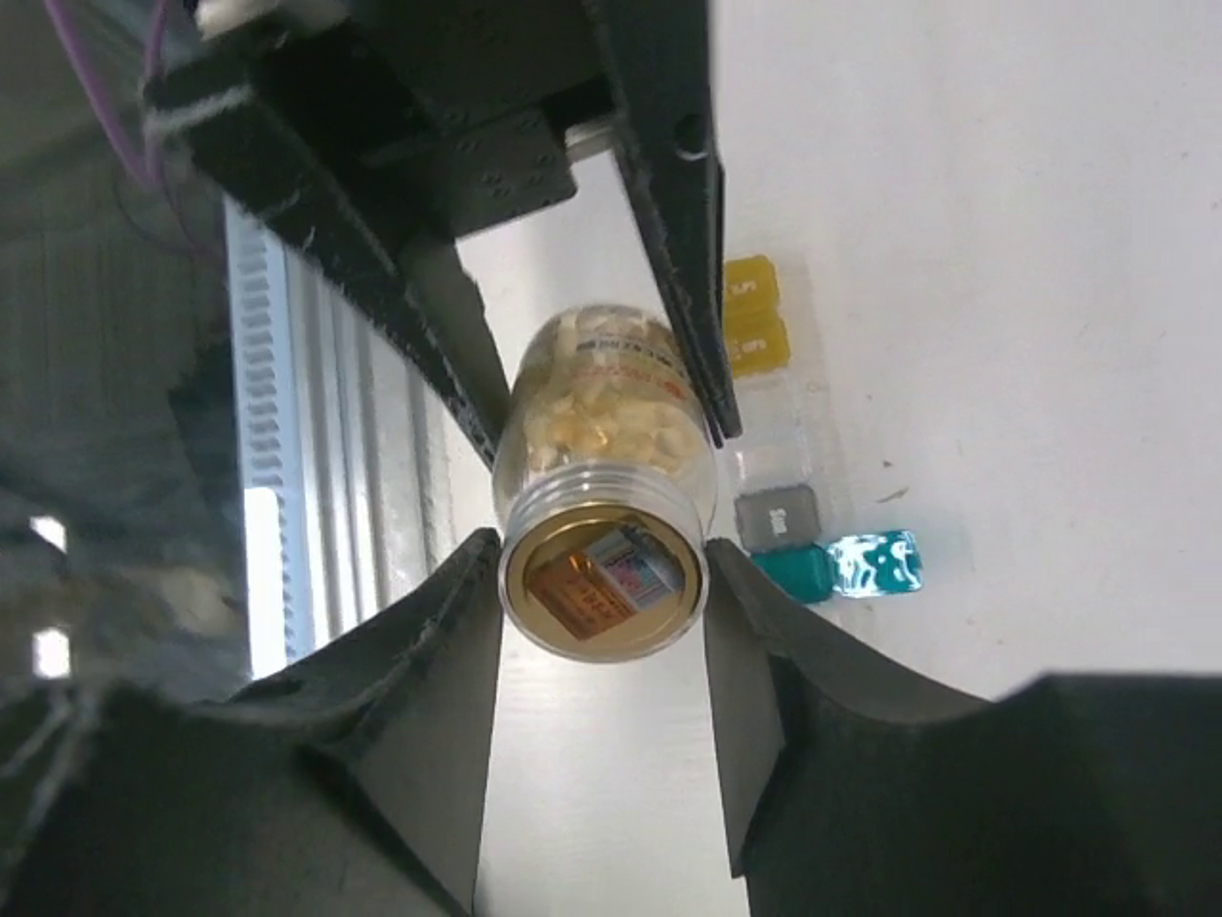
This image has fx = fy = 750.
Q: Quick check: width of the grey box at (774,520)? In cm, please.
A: It's about 4cm across.
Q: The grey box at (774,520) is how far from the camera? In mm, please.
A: Maybe 358mm.
